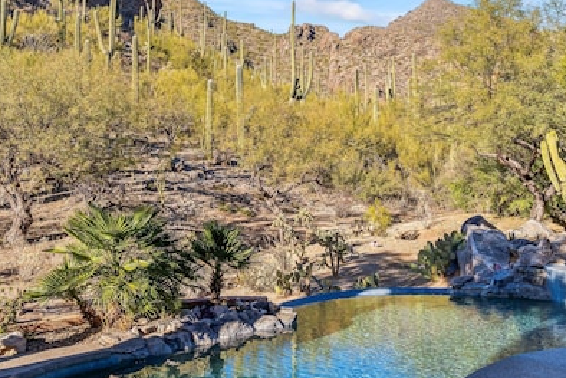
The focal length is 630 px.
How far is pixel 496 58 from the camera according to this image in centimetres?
1876

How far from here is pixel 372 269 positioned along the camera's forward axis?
1535cm

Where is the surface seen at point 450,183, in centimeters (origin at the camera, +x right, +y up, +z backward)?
(588, 22, -2236)

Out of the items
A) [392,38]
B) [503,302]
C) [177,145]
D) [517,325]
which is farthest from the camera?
[392,38]

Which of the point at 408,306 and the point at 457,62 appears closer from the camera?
the point at 408,306

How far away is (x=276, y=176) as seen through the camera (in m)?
20.9

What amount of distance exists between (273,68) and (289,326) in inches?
1061

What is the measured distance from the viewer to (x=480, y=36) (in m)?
18.8

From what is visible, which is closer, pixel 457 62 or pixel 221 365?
pixel 221 365

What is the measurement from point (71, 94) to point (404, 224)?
10767mm

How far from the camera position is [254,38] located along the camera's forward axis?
63239 mm

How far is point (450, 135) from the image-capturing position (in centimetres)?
1898

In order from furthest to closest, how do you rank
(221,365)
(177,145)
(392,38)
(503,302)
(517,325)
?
(392,38)
(177,145)
(503,302)
(517,325)
(221,365)

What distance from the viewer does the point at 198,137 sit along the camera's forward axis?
948 inches

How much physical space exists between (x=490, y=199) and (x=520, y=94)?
4.39m

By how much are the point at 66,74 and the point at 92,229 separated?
8404 millimetres

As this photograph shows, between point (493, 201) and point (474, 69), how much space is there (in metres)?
4.76

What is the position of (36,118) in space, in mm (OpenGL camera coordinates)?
(-5704, 1632, -14475)

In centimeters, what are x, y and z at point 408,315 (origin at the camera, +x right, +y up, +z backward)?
(217, -218, -1113)

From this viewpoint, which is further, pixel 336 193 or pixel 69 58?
pixel 336 193

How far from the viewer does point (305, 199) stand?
2391cm

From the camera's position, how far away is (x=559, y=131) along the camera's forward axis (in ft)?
59.9

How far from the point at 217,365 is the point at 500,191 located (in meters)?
14.6
